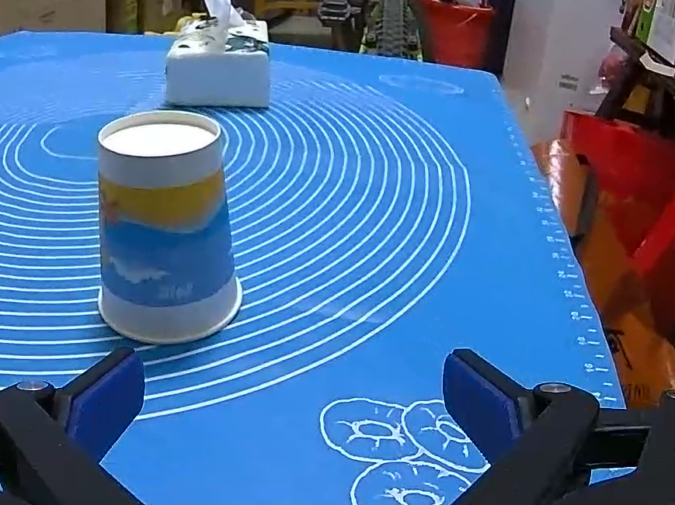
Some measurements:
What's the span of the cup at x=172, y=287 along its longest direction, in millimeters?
101 mm

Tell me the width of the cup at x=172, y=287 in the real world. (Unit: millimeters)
54 mm

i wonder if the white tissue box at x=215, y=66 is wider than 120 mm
no

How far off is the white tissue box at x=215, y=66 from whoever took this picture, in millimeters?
473 mm

